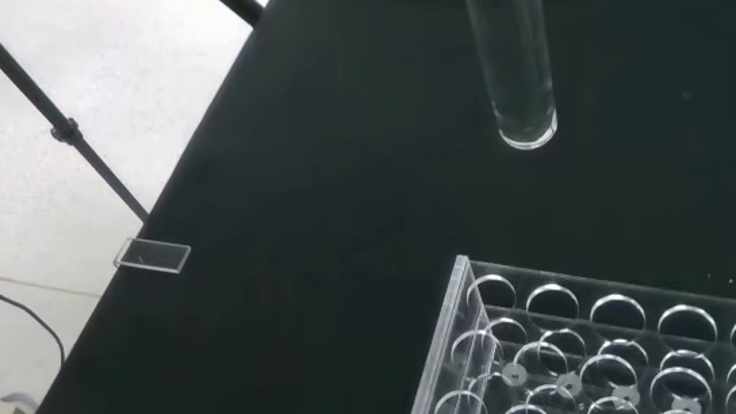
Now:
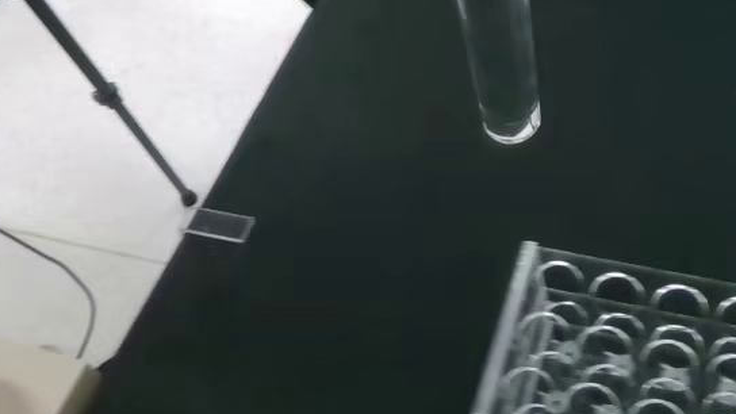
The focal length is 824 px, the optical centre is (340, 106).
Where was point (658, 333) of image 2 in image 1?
[601, 349]
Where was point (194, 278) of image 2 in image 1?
[125, 312]
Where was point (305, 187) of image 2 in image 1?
[243, 212]
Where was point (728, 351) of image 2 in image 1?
[673, 364]
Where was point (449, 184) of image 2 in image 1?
[391, 202]
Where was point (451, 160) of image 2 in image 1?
[392, 177]
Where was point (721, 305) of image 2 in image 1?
[663, 315]
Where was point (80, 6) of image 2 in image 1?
[46, 44]
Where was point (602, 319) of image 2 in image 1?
[544, 336]
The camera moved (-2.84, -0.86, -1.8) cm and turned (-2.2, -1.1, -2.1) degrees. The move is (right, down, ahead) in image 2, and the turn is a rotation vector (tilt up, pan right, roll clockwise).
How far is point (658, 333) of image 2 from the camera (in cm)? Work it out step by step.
Same point in image 1: (601, 349)
Lens distortion: small
With the camera's turn undone = (601, 349) rotated by (2.2, 1.1, 2.1) degrees = (607, 326)
Disparity in x = 607 − 658 = -51 px
Pixels from centre = 607 − 340 = 267 px
Depth = (focal length × move right − pixels from centre × move ahead) / disparity = (824 × (-2.84) − 267 × (-1.8)) / (-51) = (-2340.16 − (-480.6)) / (-51) = -1859.56 / (-51) = 36.5 cm
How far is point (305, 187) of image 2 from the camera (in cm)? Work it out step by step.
Same point in image 1: (243, 212)
Lens distortion: small
With the camera's turn undone = (243, 212) rotated by (2.2, 1.1, 2.1) degrees = (256, 176)
Disparity in x = 256 − 305 = -49 px
Pixels from centre = 256 − 340 = -84 px
Depth = (focal length × move right − pixels from centre × move ahead) / disparity = (824 × (-2.84) − (-84) × (-1.8)) / (-49) = (-2340.16 − 151.2) / (-49) = -2491.36 / (-49) = 50.8 cm
